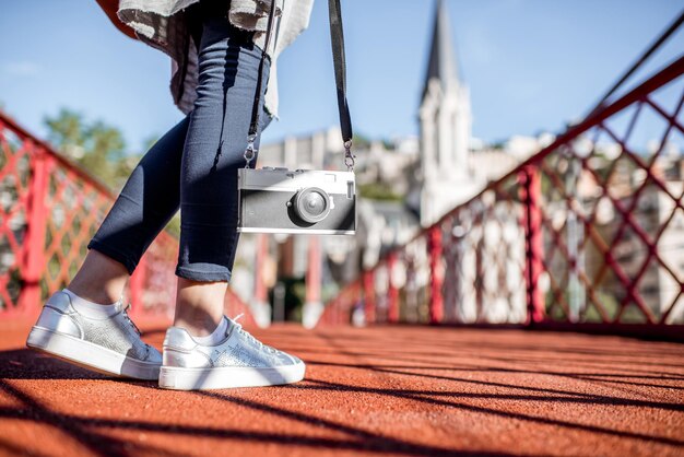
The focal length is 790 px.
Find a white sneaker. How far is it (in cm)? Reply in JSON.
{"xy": [224, 362], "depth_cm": 145.1}
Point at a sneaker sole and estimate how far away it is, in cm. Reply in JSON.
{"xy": [228, 377], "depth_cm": 144.0}
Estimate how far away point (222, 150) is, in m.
1.435
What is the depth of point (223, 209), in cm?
142.4
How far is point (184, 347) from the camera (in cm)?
141.6
